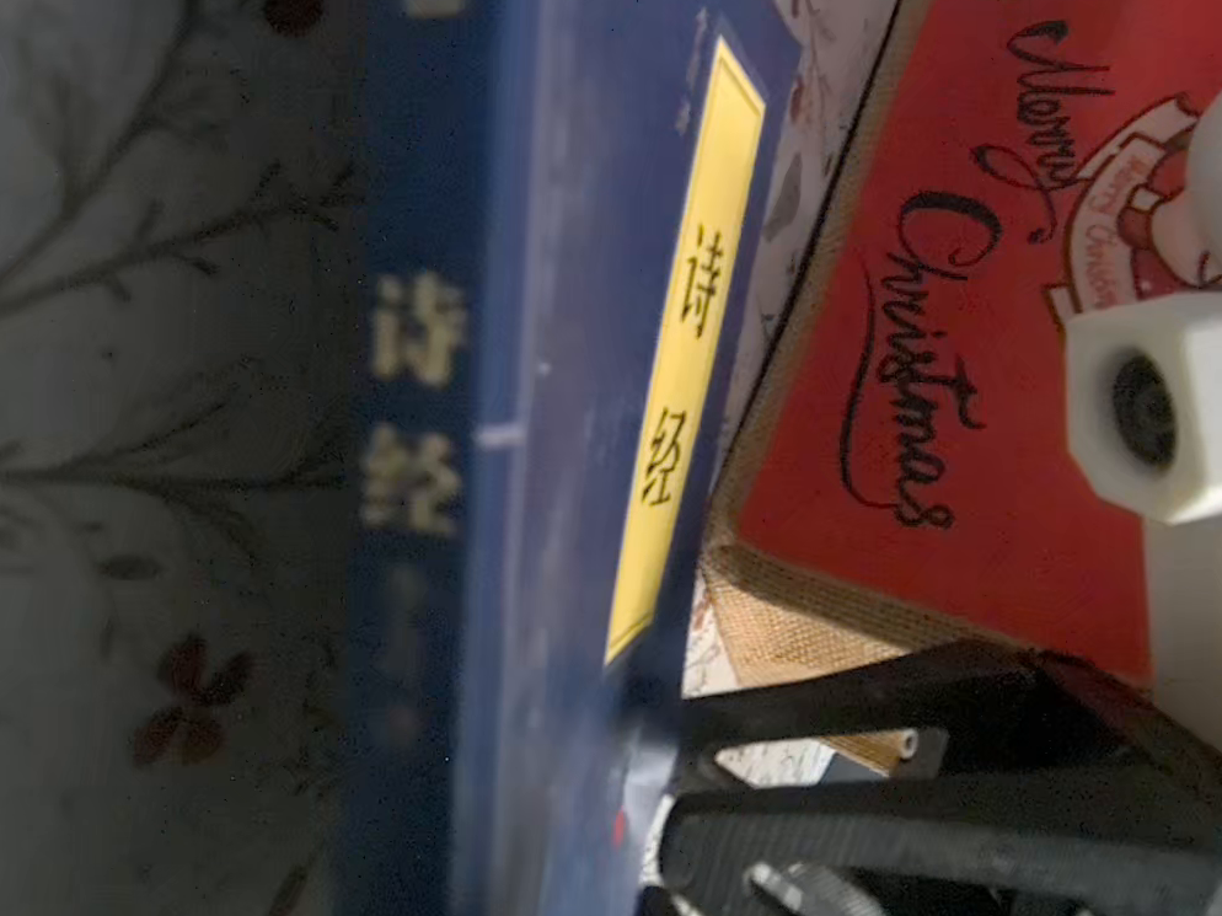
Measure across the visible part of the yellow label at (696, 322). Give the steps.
Real size ~ 8.8 cm
Opposite edges: (636, 637), (744, 74)
Apparent size = sqrt((744 - 636)**2 + (637 - 74)**2) = 573 px
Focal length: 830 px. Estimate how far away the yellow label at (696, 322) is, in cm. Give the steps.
Distance from the camera = focal length * real size / apparent size = 830 * 8.8 / 573 = 12.7 cm
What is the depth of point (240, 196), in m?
0.075
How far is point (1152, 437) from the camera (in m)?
0.113
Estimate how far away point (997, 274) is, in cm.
22.2
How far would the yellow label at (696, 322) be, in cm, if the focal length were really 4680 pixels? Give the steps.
Distance from the camera = focal length * real size / apparent size = 4680 * 8.8 / 573 = 71.9 cm
